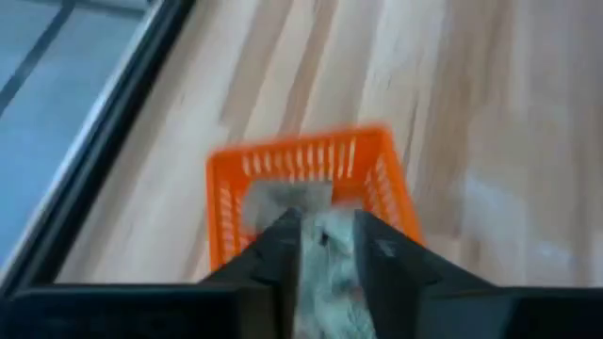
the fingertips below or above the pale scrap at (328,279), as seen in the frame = above
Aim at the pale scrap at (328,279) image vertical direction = down
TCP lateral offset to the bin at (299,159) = 0.5 inches left
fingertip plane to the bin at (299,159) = 3.6 inches
